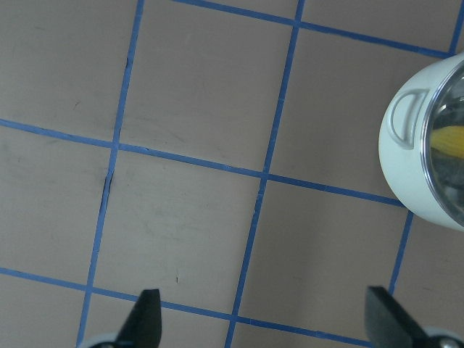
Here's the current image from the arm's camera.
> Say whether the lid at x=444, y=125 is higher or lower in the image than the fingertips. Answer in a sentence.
In the image, the lid at x=444, y=125 appears higher than the fingertips.
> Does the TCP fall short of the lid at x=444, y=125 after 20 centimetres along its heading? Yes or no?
Yes
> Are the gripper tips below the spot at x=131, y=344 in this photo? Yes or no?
No.
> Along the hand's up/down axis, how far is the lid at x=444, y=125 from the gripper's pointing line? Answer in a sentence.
Jog 9.4 centimetres up.
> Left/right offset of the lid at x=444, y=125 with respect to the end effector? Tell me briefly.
Best guess: 27.6 centimetres to the right.
